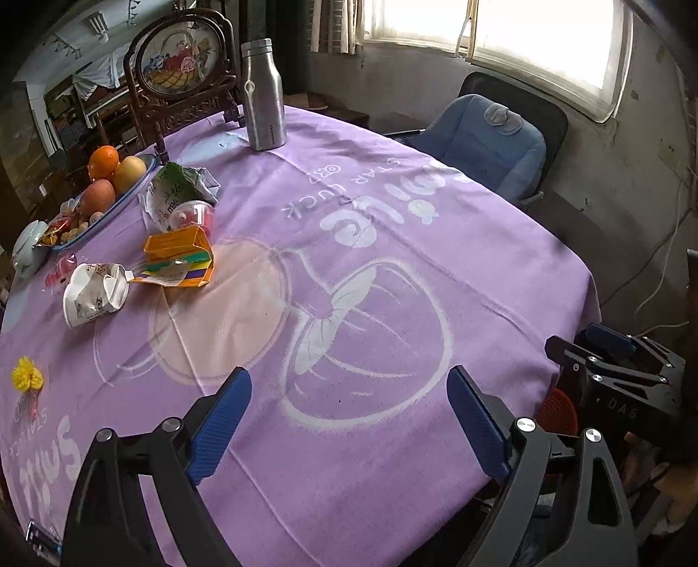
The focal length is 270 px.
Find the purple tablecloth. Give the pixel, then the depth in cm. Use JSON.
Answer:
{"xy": [392, 227], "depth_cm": 27.9}

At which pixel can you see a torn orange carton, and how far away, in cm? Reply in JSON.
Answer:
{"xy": [181, 257], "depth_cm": 24.5}

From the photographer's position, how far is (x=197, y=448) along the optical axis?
63mm

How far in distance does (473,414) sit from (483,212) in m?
0.281

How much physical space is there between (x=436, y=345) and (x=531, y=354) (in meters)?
0.087

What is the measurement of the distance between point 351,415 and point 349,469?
0.126 ft

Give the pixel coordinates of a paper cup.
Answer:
(94, 293)

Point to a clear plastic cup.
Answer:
(196, 216)

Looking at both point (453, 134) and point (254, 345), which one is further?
point (453, 134)

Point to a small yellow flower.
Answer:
(26, 378)

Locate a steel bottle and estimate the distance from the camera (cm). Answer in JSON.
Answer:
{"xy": [263, 96], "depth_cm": 33.0}

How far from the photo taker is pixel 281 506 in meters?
0.132

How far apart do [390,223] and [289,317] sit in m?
0.150

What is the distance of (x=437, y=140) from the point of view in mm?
792

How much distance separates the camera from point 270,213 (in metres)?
0.295

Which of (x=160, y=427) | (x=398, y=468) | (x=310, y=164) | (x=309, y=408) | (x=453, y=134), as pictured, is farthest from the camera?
(x=453, y=134)

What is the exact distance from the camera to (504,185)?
621mm

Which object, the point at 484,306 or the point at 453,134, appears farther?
the point at 453,134

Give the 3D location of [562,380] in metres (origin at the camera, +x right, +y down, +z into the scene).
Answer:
(0.191, 0.075, 0.177)

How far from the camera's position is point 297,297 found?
229mm

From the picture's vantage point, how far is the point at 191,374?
0.185 meters

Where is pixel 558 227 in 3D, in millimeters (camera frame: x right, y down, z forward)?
(816, -272, 795)

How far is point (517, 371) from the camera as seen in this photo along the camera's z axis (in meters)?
0.179
